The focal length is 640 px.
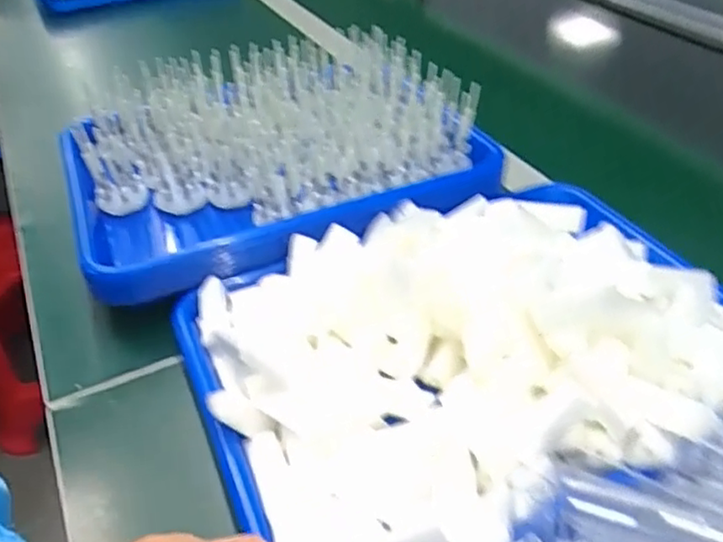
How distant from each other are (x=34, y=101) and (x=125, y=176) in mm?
901

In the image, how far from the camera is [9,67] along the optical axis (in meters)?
1.20

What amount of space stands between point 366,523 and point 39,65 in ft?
3.76

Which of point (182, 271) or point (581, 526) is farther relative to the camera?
point (182, 271)

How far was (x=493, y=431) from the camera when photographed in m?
0.33

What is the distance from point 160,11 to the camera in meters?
1.05

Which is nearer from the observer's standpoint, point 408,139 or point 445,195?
point 445,195

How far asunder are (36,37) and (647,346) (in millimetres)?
1125

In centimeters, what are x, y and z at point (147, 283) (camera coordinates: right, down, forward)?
(-14.4, 0.9, 43.1)

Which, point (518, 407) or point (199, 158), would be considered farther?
point (199, 158)

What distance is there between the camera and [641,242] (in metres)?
0.45

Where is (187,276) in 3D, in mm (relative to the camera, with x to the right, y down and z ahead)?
(-118, 4, 438)

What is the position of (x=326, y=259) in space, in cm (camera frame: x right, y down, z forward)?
(-2.3, -0.8, 41.6)

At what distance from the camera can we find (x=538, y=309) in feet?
1.14

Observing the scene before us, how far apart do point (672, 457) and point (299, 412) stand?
0.607 ft

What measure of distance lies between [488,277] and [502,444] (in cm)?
9.4

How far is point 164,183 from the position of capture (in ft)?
1.64

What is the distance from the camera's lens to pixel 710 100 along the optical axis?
1.55 m

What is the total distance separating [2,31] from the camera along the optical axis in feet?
3.66

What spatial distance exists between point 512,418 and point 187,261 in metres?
0.23

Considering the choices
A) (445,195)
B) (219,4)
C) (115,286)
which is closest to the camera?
(115,286)

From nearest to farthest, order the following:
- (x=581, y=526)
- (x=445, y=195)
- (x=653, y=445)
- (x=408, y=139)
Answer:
(x=581, y=526)
(x=653, y=445)
(x=445, y=195)
(x=408, y=139)

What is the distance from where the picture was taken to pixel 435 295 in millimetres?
381
